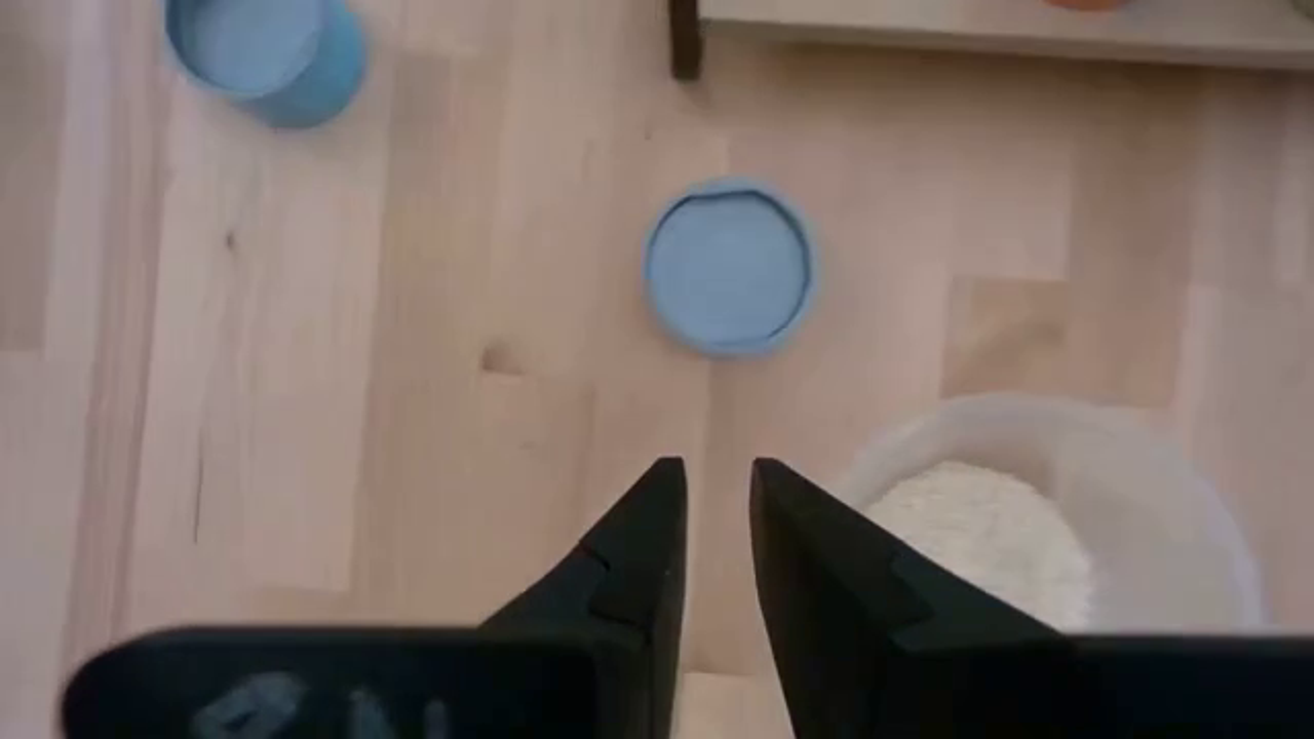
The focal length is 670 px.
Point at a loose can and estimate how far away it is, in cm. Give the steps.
Position in the image: (729, 269)
Edge pixels: (728, 181), (728, 354)
Apparent span = 354 - 181 = 173 px
Actual span ~ 6.2 cm
Depth = focal length * actual span / apparent span = 670 * 6.2 / 173 = 24.0 cm
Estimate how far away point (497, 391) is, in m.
0.275
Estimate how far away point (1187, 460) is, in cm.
27.2
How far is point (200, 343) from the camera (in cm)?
27.6
